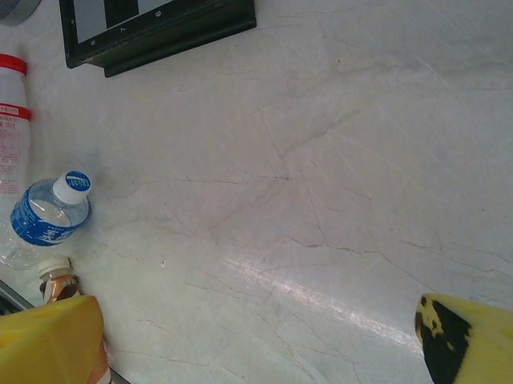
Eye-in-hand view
What is the distance between the camera and the blue-labelled bottle at (50, 211)?

12.3 in

i wonder if the ridged white cap at (72, 187) is wider than 3 in
True or false?

False

